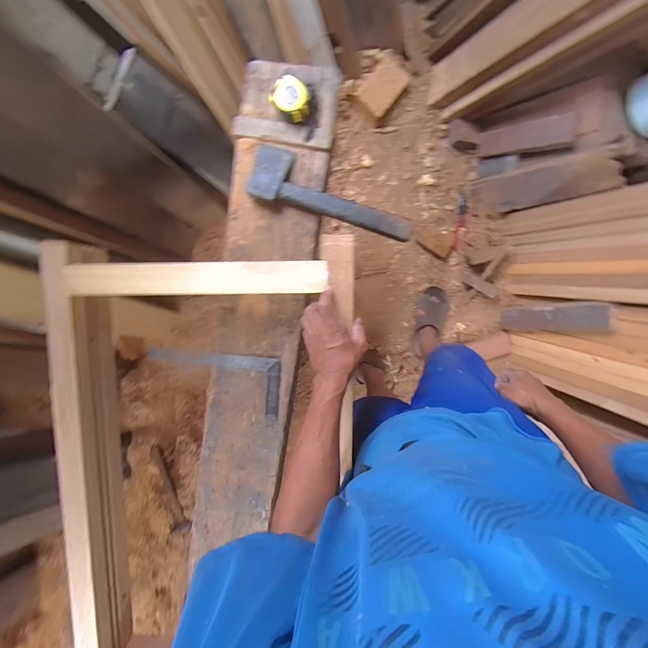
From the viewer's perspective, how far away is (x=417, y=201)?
3.722 ft

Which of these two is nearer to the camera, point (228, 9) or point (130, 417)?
point (228, 9)

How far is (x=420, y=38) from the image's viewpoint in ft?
3.38

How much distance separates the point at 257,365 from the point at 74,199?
570 millimetres

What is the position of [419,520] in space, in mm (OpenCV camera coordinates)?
(81, 166, 267)

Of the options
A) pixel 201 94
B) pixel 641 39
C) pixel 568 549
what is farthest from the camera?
pixel 641 39

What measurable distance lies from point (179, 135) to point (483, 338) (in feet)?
3.92

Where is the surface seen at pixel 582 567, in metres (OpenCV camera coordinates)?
(0.155, 0.146, 0.190)

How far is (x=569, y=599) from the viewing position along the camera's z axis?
0.17 meters

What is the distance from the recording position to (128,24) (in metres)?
0.65

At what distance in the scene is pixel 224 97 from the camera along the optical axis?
31.83 inches

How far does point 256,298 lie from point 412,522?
0.50 m

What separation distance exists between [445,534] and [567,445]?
0.33 m

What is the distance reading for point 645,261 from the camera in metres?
0.78

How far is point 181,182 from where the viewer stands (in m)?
0.93

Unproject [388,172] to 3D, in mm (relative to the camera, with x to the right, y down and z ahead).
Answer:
(229, -537, 1123)

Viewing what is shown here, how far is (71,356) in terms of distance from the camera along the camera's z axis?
584 millimetres

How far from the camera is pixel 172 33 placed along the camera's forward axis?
2.236 feet

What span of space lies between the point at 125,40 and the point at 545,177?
1.13 metres

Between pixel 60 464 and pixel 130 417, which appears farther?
pixel 130 417

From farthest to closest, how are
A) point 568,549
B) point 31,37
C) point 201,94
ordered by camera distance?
point 201,94 > point 31,37 > point 568,549

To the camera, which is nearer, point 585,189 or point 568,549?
point 568,549

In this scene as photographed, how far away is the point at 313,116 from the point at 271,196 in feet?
0.57
